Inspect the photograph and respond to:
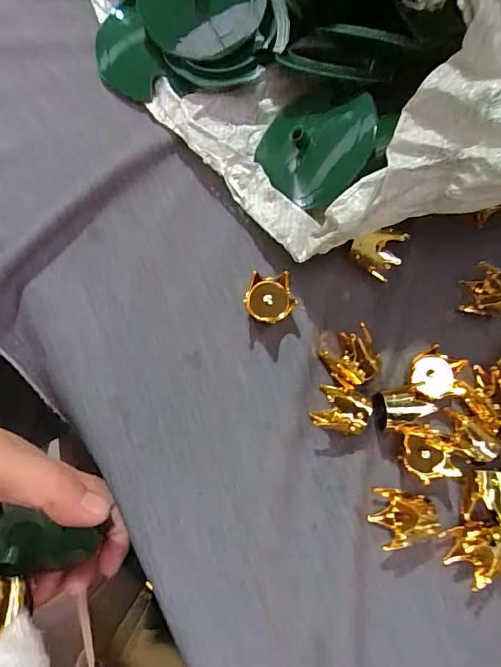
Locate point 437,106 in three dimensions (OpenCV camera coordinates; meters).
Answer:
(0.078, -0.094, 0.186)

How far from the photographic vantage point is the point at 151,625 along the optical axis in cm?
62.5

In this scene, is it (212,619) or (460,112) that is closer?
(460,112)

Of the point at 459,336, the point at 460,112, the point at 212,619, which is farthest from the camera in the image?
the point at 459,336

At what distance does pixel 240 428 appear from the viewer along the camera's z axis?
24.7 centimetres

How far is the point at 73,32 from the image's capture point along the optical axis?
0.954ft

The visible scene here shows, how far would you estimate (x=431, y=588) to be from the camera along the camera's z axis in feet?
0.779

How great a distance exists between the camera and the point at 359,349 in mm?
234

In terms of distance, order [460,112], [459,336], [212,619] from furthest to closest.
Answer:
1. [459,336]
2. [212,619]
3. [460,112]

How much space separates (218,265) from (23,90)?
0.171m

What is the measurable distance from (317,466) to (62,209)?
0.669 feet

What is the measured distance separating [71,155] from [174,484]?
20.6 centimetres

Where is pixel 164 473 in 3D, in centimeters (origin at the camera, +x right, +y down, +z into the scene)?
(-4.6, 7.5, 24.2)

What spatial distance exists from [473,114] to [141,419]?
8.41 inches

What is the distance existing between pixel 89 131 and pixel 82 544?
0.246m

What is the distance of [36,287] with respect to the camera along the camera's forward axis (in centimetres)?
25.3

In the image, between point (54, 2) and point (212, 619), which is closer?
point (212, 619)

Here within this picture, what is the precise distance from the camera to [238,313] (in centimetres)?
25.8

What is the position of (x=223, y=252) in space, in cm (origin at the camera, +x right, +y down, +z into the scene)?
(-1.6, -4.8, 26.6)

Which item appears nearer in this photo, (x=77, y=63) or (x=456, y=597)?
(x=456, y=597)

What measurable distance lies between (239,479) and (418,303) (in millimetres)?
145

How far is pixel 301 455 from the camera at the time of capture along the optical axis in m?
0.245

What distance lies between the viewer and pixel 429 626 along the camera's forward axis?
23.4 cm
